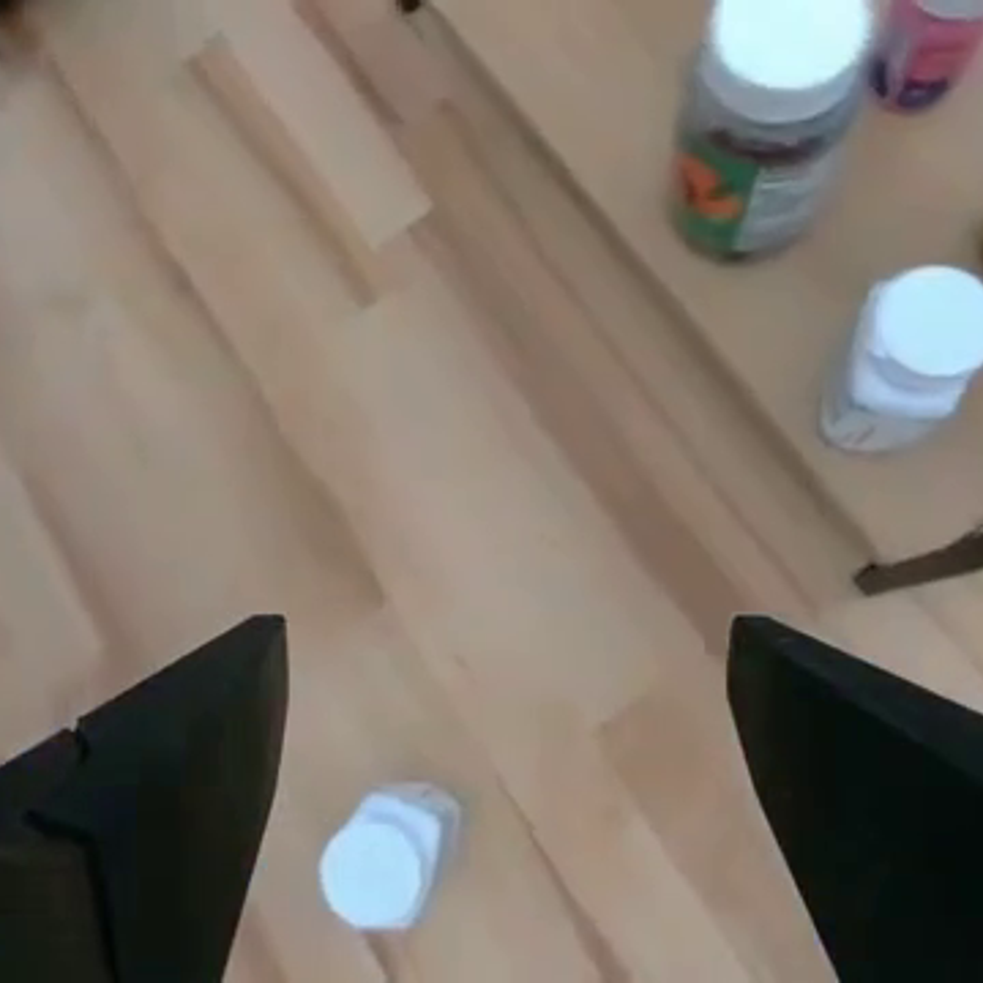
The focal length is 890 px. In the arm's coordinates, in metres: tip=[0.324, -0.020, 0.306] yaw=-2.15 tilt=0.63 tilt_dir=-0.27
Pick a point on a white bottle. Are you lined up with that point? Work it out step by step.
White bottle: pixel (383, 858)
Where the gripper would land if it went straight down: (605, 693)
Gap right in the picture ~ -0.081 m
Gap up in the picture ~ -0.063 m
Picture right, in the arm's axes = (cos(yaw), sin(yaw)) = (cos(-2.15), sin(-2.15)) = (-0.547, -0.837)
Picture up, in the arm's axes = (-sin(yaw), cos(yaw)) = (0.837, -0.547)
Move = gap right * picture right + gap up * picture up = -0.081 * (-0.547, -0.837) + (-0.063) * (0.837, -0.547) = (-0.008, 0.102) m
Goal = tip + move = (0.324, -0.020) + (-0.008, 0.102) = (0.316, 0.082) m
Distance to move = sqrt((-0.008)**2 + 0.102**2) = 0.102 m
Lined up (within 0.02 m)? 0.102 >= 0.02, so no
